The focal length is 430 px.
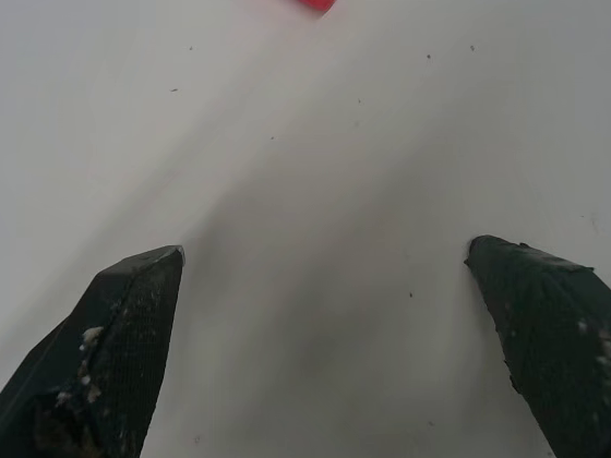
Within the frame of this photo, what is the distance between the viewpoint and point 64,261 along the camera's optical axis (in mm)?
120

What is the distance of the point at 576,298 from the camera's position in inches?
2.70

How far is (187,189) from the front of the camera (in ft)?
0.39

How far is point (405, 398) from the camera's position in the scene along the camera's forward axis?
10.1cm

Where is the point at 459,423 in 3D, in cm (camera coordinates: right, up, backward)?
(3.5, -4.4, -9.7)

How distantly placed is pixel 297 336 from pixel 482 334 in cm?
4.4

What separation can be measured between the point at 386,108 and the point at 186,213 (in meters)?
0.06

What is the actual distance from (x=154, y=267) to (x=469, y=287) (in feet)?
0.24

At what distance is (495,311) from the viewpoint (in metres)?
0.09

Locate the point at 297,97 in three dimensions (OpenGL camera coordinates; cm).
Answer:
(-0.2, 3.6, -11.8)

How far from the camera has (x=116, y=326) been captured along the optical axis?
2.58 inches

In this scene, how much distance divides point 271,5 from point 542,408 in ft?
0.39

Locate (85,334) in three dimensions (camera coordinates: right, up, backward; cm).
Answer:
(-3.2, -1.6, -6.3)

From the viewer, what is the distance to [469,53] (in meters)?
0.11

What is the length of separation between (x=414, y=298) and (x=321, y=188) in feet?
0.12

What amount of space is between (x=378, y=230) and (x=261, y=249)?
0.100 ft

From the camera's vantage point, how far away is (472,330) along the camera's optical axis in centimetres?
10.2

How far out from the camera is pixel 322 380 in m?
0.10
